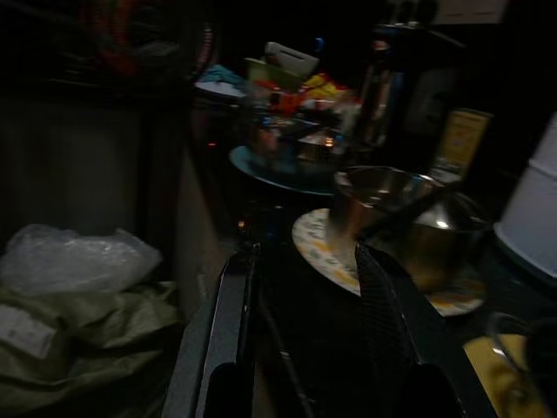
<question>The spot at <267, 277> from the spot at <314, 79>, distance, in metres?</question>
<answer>Around 0.864 m</answer>
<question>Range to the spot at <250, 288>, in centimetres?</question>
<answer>Around 8.3 cm</answer>
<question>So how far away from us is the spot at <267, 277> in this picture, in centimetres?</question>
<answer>Around 29.6 cm</answer>
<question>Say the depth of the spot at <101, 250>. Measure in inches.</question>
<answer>Around 32.4 in</answer>
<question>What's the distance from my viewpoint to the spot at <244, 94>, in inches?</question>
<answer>Around 37.5 in</answer>
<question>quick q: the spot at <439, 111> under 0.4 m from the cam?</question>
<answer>No</answer>
